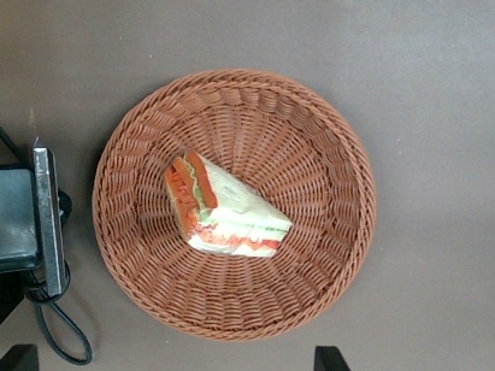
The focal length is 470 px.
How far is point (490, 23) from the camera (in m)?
0.48
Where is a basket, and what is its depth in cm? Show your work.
Position in the image: (308, 123)
Edges: (93, 204), (375, 204)
Size in the image = 375 - 93 = 282 px
Physical size ≈ 28.9 cm
Distance = focal length × physical size / size in the image = 470 × 28.9 / 282 = 48.2 cm
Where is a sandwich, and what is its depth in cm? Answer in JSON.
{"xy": [231, 216], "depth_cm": 41.4}
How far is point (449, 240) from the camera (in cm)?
54.4
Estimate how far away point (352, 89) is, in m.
0.50
